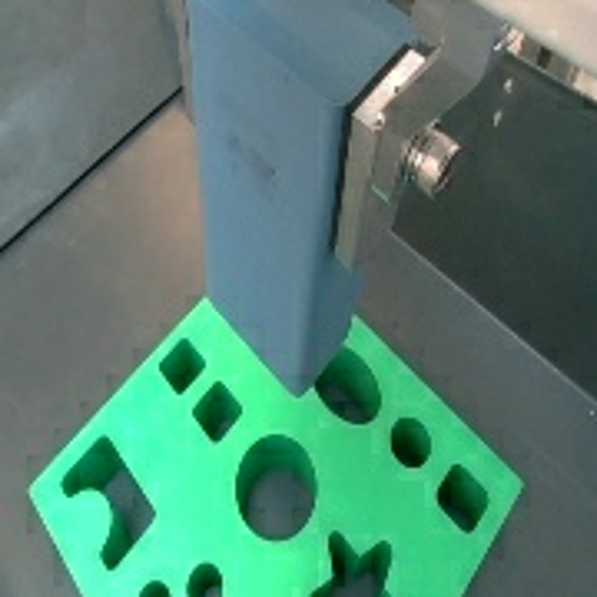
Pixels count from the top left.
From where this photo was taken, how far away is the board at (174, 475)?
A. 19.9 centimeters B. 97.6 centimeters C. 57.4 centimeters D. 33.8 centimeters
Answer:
D. 33.8 centimeters
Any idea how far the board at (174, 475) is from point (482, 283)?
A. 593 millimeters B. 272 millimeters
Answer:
B. 272 millimeters
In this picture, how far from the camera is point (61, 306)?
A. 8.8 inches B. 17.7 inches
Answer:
B. 17.7 inches
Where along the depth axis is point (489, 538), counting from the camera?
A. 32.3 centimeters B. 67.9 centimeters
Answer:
A. 32.3 centimeters
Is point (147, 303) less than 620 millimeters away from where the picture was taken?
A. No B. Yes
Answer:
B. Yes
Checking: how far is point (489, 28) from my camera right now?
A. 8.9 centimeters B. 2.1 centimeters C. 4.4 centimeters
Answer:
A. 8.9 centimeters
